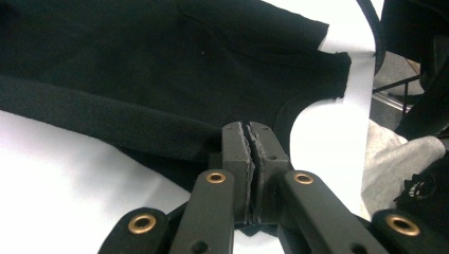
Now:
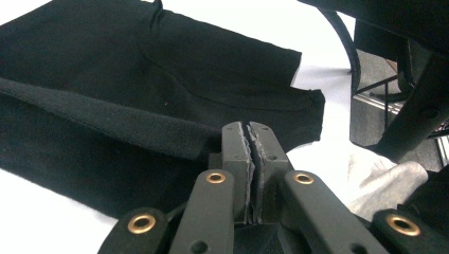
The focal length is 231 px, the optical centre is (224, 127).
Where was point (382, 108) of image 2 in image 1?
[400, 109]
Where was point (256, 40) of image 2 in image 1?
[285, 11]
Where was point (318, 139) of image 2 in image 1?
[342, 96]
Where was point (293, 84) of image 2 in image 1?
[320, 48]
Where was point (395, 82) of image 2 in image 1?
[416, 82]
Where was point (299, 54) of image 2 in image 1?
[326, 25]
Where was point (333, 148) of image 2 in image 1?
[354, 106]
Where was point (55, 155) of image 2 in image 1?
[106, 82]
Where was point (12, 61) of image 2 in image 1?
[67, 6]
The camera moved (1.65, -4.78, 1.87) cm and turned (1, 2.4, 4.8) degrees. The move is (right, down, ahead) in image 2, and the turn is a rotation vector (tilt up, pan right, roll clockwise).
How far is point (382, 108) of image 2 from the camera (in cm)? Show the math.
In image 1: (400, 109)
Lens distortion: small
With the camera's turn undone = (400, 109) rotated by (-1, -2.4, -4.8) degrees = (383, 100)
Parallax in y = 100 - 108 = -8 px, too small to triangulate
Depth by eye ~ 126.8 cm
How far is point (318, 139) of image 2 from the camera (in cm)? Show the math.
In image 1: (342, 96)
Lens distortion: small
With the camera's turn undone = (342, 96) rotated by (-1, -2.4, -4.8) degrees = (327, 92)
Parallax in y = 92 - 139 = -47 px
Pixels from centre = 92 - 127 = -35 px
Depth = (focal length * move down - pixels from centre * move ahead) / parallax = (231 * (-4.78) - (-35) * 1.87) / (-47) = (-1104.18 - (-65.45)) / (-47) = -1038.73 / (-47) = 22.1 cm
